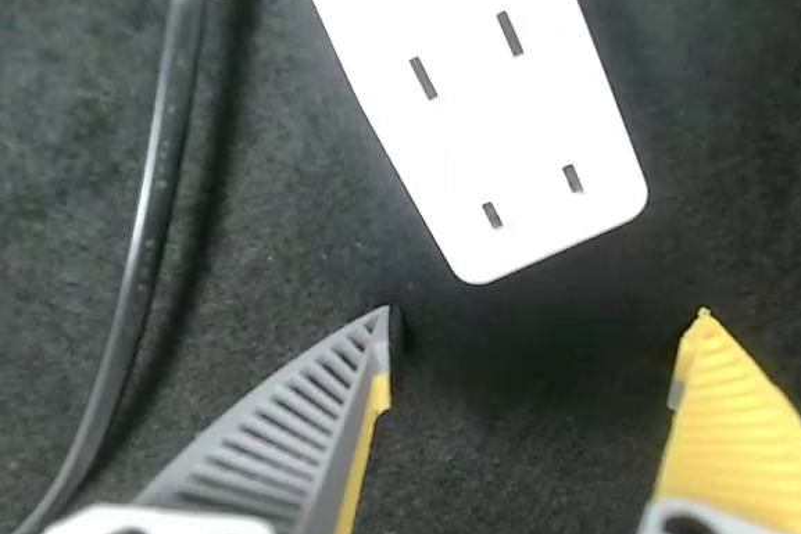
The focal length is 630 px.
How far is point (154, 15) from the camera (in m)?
0.097
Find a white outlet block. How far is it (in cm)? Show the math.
Position in the image: (479, 97)
Edge pixels: (367, 117), (583, 19)
Size in pixels = sqrt((583 - 367)^2 + (117 - 19)^2) = 237 px
Physical size ≈ 3.0 cm
Depth = focal length * physical size / size in pixels = 630 * 3.0 / 237 = 8.0 cm
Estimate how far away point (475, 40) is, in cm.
7.8
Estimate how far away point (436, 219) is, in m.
0.088
